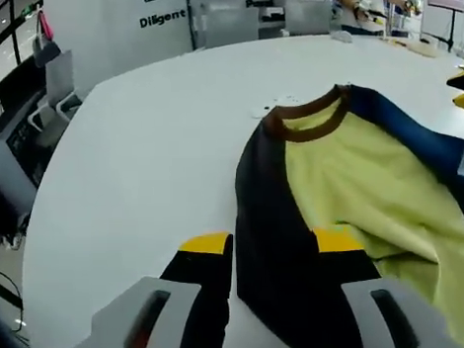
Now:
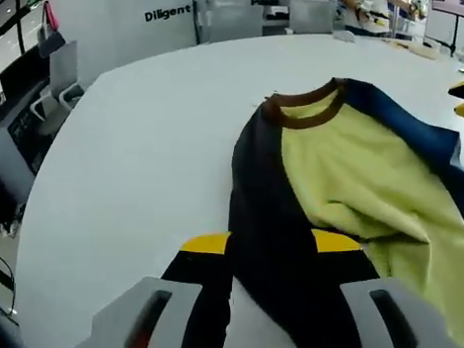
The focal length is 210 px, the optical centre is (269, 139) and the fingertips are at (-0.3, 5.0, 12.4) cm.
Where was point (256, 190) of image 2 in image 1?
[260, 209]
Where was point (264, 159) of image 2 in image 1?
[267, 178]
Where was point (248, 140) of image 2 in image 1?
[250, 158]
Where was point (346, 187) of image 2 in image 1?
[353, 206]
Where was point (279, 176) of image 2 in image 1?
[284, 195]
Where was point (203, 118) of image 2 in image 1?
[203, 132]
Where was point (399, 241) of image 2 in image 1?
[408, 260]
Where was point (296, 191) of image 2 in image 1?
[302, 210]
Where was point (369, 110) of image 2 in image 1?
[374, 118]
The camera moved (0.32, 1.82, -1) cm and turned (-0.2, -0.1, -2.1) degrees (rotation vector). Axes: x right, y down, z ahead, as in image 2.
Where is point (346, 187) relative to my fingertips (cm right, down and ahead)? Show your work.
Match in image 1: (353, 206)
Lens distortion: too large to triangulate
Depth ~ 18.4 cm
Right of the camera ~ 7.2 cm
Down from the camera ~ 4.4 cm
Offset = (right, down, depth) - fingertips = (7.2, 4.4, 18.4) - (-0.3, 5.0, 12.4) = (7.5, -0.6, 6.0) cm
Would closing now pinch that exact spot? no
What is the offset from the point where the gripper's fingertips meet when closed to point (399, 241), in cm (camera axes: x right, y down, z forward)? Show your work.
Match in image 1: (408, 260)
Lens distortion: too large to triangulate
Depth ~ 13.1 cm
Right of the camera ~ 10.5 cm
Down from the camera ~ 8.2 cm
Offset = (right, down, depth) - fingertips = (10.5, 8.2, 13.1) - (-0.3, 5.0, 12.4) = (10.8, 3.2, 0.7) cm
Would closing now pinch that exact spot? no
